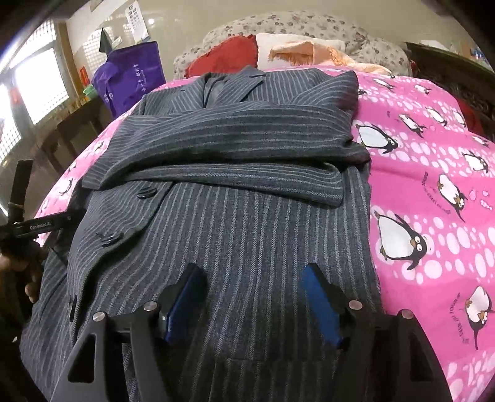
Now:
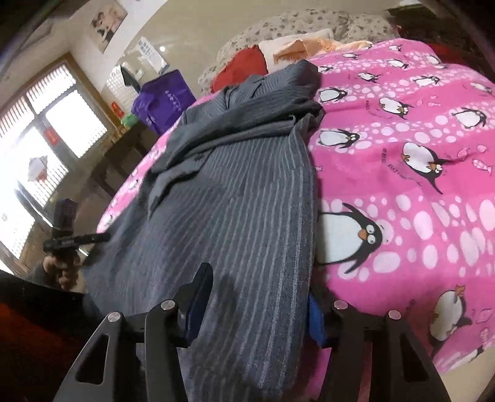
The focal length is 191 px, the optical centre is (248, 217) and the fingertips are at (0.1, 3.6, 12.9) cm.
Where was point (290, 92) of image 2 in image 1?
[331, 119]
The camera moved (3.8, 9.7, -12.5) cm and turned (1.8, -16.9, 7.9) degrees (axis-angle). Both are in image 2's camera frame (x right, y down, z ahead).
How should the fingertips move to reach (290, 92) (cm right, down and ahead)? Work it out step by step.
In image 1: (331, 119)
Lens distortion: large, but it mostly cancels out here
With the camera's turn undone = (331, 119) rotated by (-1.8, 16.9, -7.9) degrees = (390, 93)
Parallax in x = 390 − 290 = 100 px
Pixels from centre = 390 − 248 = 142 px
Depth = (focal length × move right − pixels from centre × move ahead) ÷ parallax = (191 × 3.8 − 142 × (-12.5)) ÷ 100 = (725.8 − (-1775)) ÷ 100 = 2500.8 ÷ 100 = 25.0 cm
Right of the camera ≈ 6.6 cm
Down from the camera ≈ -19.8 cm
Offset = (right, down, depth) − fingertips = (6.6, -19.8, 25.0) − (0.1, 3.6, 12.9) = (6.5, -23.4, 12.1) cm
Would closing now pinch that exact spot? no
